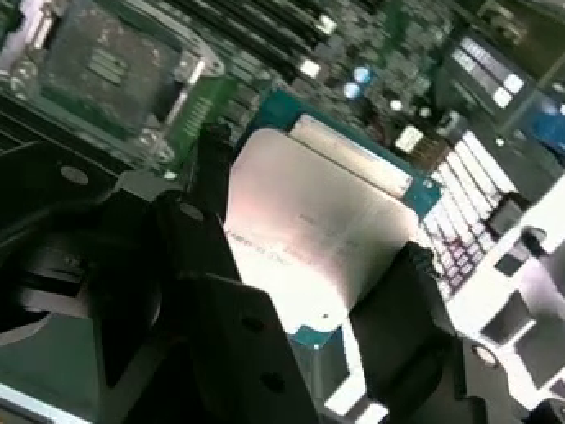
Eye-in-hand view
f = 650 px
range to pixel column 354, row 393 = 26.2 centimetres
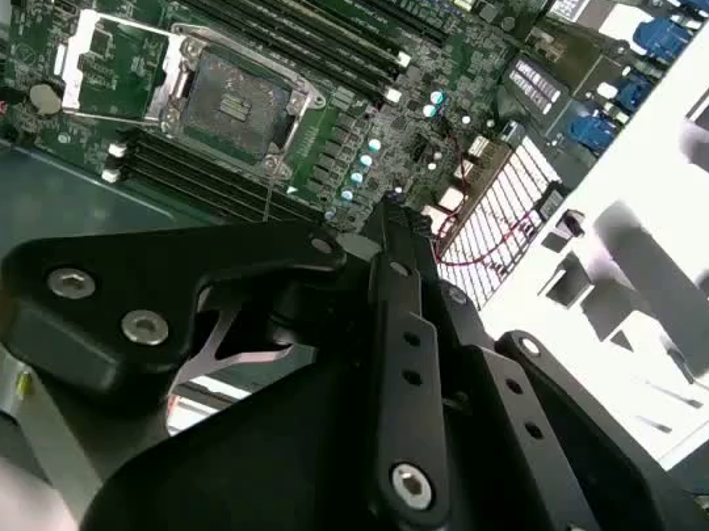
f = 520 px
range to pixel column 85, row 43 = 27.9 centimetres
